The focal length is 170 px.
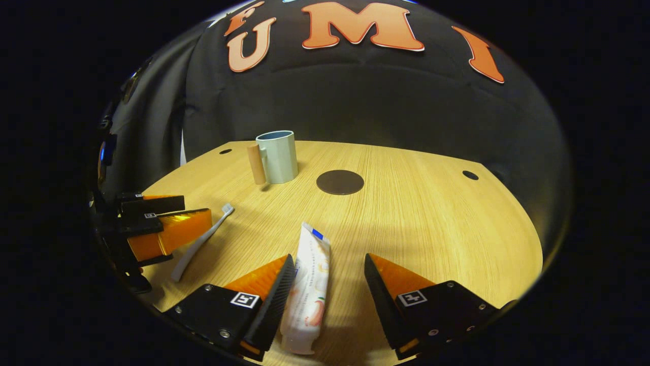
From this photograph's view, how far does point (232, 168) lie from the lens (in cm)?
39.4

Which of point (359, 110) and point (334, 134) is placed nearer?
point (359, 110)

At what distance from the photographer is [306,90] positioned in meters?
0.424

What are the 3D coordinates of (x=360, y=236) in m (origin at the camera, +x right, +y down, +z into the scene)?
(0.044, 0.070, 0.197)

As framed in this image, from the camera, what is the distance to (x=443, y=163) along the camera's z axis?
0.369 meters

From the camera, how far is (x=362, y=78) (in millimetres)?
348

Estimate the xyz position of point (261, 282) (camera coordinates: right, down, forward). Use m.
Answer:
(-0.046, 0.076, 0.090)

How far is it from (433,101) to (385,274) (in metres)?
0.475

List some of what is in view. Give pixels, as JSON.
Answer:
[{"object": "soft white toothpaste tube", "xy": [307, 284]}]

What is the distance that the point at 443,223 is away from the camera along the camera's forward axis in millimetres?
197

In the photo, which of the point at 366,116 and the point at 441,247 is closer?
the point at 441,247

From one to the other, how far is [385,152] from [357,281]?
0.397 metres

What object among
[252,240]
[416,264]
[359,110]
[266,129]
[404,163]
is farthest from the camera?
[266,129]

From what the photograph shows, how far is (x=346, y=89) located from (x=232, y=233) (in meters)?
0.477

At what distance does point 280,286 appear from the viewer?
0.091m

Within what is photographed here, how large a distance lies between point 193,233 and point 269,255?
101 millimetres

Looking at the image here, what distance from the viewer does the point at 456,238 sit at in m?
0.168

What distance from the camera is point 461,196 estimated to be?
245mm
